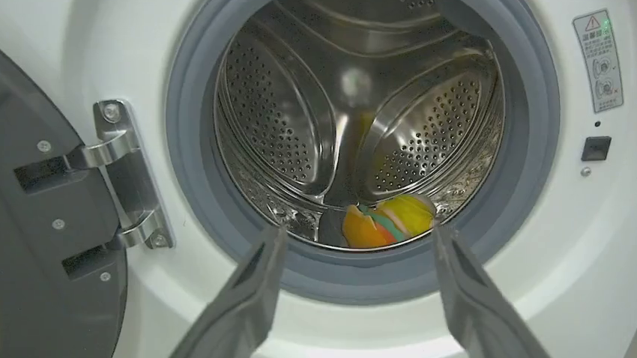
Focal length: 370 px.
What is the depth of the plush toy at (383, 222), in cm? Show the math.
Physical size ≈ 15.8 cm
Opposite edges: (342, 231), (435, 212)
Size in the image = √((435 - 342)² + (231 - 212)²) = 95 px
Depth = focal length × physical size / size in the image = 370 × 15.8 / 95 = 61.5 cm
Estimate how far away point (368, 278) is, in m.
0.41
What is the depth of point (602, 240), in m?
0.35
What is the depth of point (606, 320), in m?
0.40
